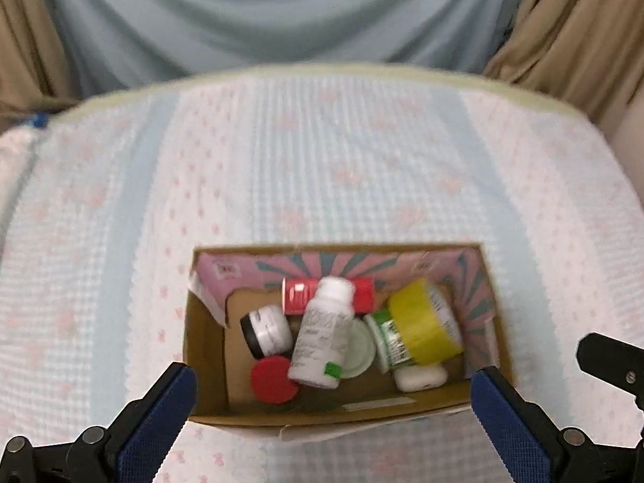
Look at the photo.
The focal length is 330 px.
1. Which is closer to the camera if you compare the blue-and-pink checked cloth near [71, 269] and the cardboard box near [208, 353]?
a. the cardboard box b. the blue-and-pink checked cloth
a
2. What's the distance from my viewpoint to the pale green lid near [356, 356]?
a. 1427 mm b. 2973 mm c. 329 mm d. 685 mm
c
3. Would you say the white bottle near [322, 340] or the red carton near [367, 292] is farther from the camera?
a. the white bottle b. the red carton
b
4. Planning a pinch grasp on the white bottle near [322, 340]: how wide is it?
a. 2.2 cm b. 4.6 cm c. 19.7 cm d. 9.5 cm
b
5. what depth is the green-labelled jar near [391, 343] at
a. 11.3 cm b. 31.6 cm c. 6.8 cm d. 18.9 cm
b
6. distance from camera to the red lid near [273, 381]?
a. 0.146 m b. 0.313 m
b
